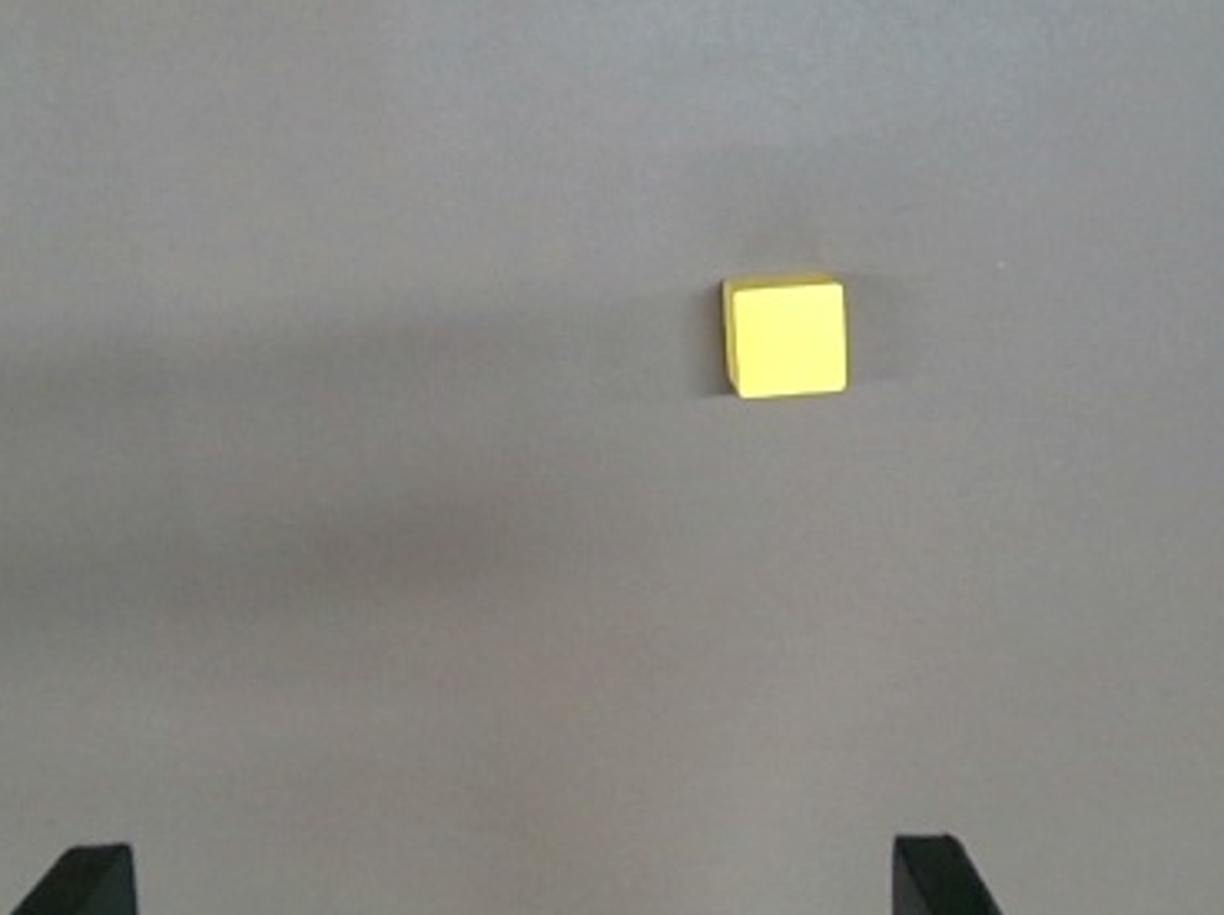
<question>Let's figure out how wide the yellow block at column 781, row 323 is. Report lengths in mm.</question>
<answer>52 millimeters.</answer>
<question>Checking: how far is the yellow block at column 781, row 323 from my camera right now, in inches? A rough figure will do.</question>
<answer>23 inches.</answer>
